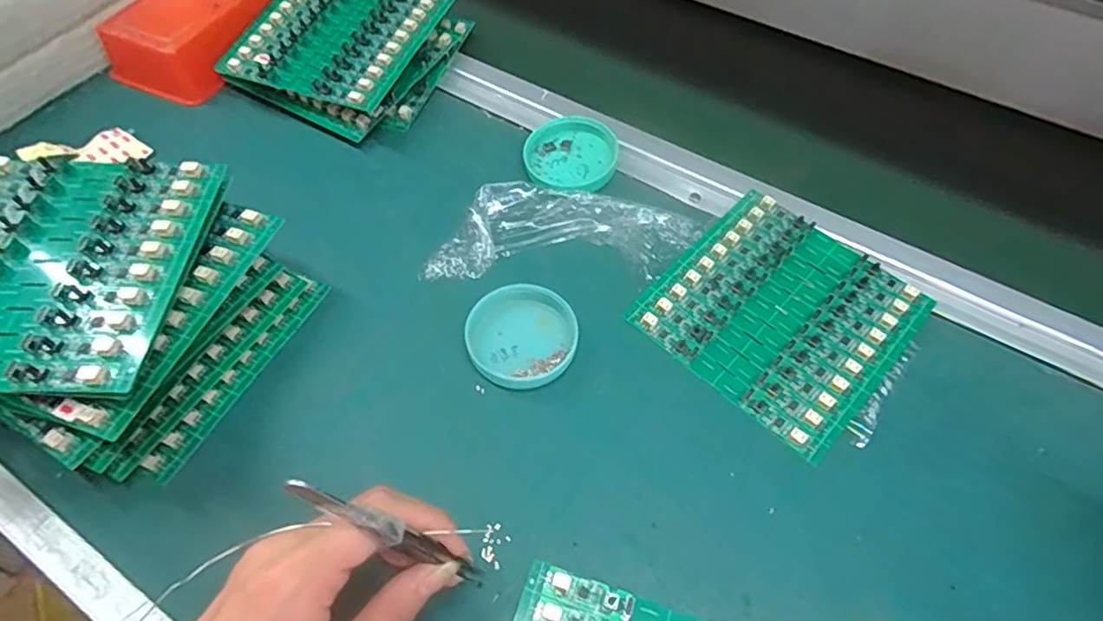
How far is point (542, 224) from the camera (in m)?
0.390
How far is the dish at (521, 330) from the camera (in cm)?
35.2
